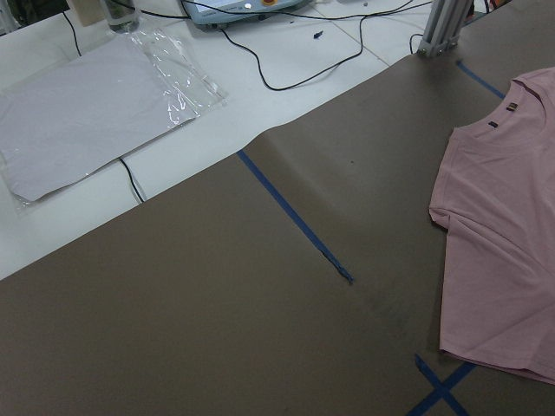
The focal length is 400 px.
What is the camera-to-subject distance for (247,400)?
1.385ft

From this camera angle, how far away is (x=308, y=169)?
0.574 meters

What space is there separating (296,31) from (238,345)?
71.6 centimetres

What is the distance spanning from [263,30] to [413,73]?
0.391 metres

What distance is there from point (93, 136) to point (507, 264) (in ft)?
2.304

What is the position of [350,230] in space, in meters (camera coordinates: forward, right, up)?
(0.521, 0.094, -0.027)

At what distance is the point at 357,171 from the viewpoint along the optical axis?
1.870ft

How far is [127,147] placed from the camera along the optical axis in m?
0.733

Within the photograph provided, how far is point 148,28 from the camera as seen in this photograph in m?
0.920

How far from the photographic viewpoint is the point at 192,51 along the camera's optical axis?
2.867 feet

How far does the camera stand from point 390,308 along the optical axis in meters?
0.467

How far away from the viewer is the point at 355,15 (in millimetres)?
927

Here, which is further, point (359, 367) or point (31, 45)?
point (31, 45)

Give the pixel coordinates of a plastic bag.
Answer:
(96, 113)

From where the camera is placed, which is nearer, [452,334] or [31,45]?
[452,334]

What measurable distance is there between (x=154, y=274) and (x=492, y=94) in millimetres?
577

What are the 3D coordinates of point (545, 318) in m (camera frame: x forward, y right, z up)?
(0.454, 0.302, -0.123)

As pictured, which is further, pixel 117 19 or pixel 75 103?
pixel 117 19
